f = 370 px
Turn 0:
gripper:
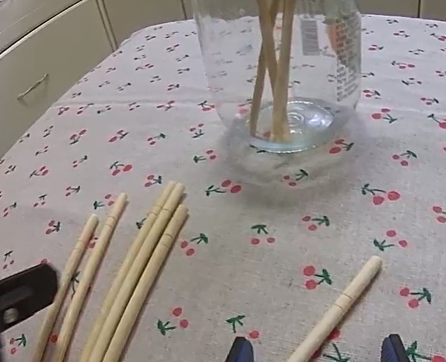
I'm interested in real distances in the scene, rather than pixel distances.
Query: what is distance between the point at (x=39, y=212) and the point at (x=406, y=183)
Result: Around 8.7 inches.
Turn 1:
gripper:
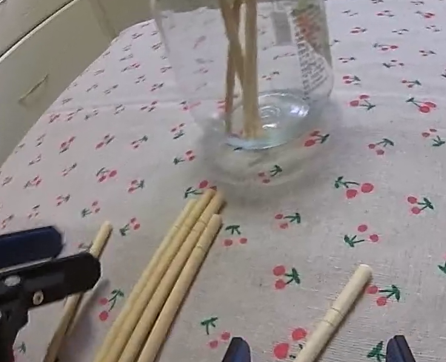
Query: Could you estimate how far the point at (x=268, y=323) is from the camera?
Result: Approximately 5.3 inches.
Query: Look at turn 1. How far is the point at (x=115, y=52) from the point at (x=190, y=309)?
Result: The distance is about 14.1 inches.
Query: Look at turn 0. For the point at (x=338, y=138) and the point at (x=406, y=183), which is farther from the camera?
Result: Looks like the point at (x=338, y=138).
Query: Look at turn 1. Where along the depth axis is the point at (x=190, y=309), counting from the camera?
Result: Its depth is about 5.9 inches.
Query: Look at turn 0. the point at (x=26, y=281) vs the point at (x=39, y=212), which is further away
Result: My answer is the point at (x=39, y=212).
